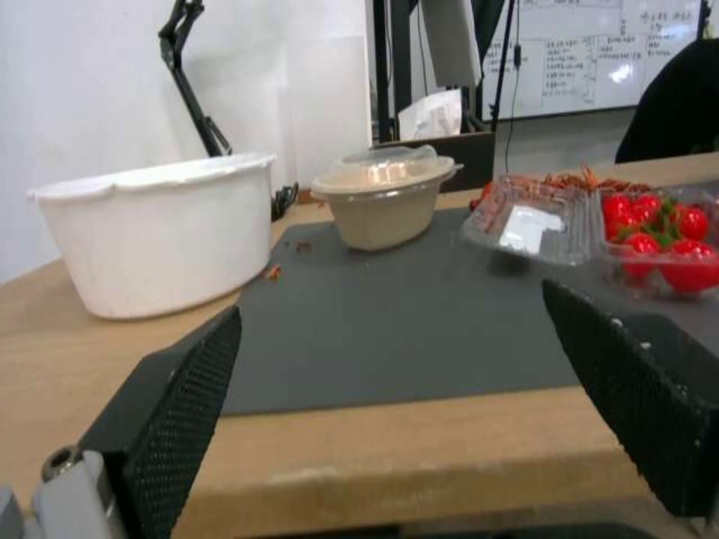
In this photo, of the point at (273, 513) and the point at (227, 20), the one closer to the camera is the point at (273, 513).
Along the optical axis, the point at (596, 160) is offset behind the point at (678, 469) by 268.4 cm.
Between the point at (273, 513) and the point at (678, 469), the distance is 14.8 cm.
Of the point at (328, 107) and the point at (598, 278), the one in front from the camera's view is the point at (598, 278).
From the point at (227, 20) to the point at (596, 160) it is 291.3 cm.
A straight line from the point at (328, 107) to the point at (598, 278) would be 54.5 cm long.
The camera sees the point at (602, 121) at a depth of 268.6 cm.
